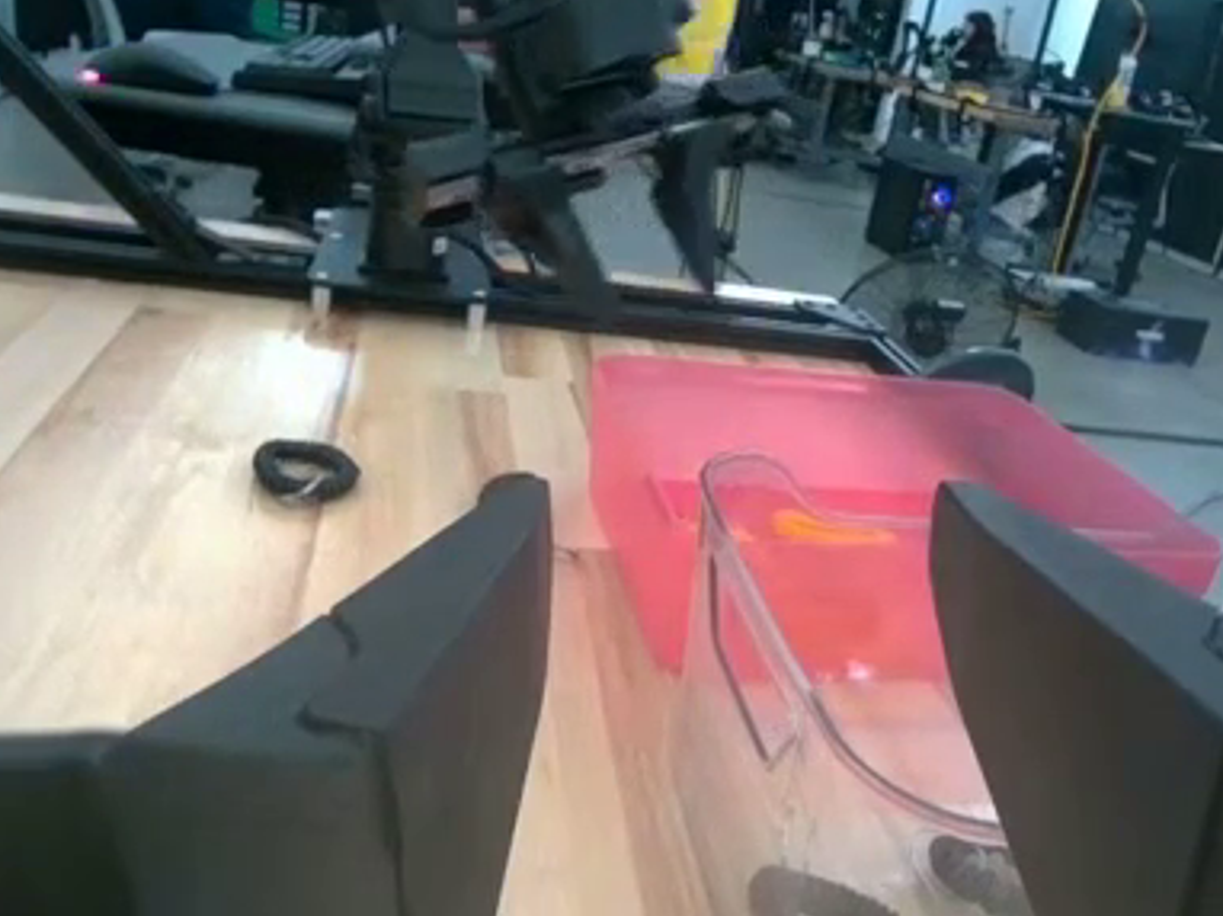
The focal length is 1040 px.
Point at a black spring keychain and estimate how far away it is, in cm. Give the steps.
Location: (302, 469)
Endpoints: (254, 472), (360, 472)
Apparent size = 360 − 254 = 106 px
True size ≈ 4.8 cm
Depth = focal length × true size / apparent size = 1040 × 4.8 / 106 = 47.1 cm
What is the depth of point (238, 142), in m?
1.02
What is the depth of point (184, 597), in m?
0.40
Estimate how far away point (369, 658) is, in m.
0.07
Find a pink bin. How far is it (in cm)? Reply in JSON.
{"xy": [872, 437], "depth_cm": 59.0}
